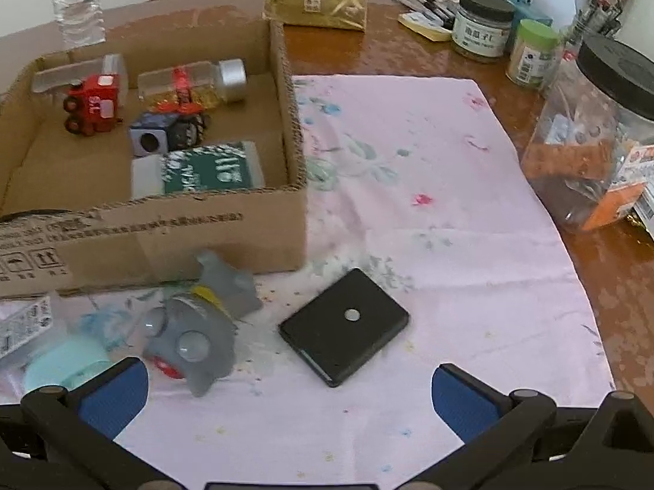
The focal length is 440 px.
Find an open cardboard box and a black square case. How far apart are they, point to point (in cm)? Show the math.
Open cardboard box: pixel (117, 244), depth ~ 24.4 cm
Black square case: pixel (345, 324), depth ~ 26.2 cm
Difference across the image ~ 14.2 cm
Depth difference = 26.2 - 24.4 = 1.8 cm
Total distance = sqrt(difference across the image**2 + depth difference**2) = sqrt(14.2**2 + 1.8**2) = 14.3 cm
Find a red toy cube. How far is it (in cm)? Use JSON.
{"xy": [93, 96], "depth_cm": 33.2}
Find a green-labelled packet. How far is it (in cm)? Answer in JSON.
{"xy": [203, 173], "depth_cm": 26.8}
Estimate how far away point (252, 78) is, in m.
0.415
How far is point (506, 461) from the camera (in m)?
0.063
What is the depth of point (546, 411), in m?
0.076
